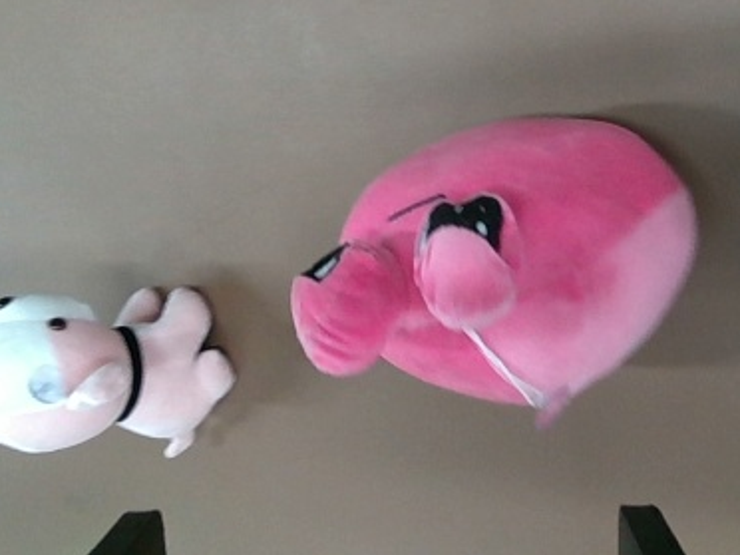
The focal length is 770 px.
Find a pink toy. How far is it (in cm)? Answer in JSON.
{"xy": [516, 257], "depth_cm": 30.7}
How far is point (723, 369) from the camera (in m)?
0.441
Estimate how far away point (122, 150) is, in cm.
62.7
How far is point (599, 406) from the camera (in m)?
0.486
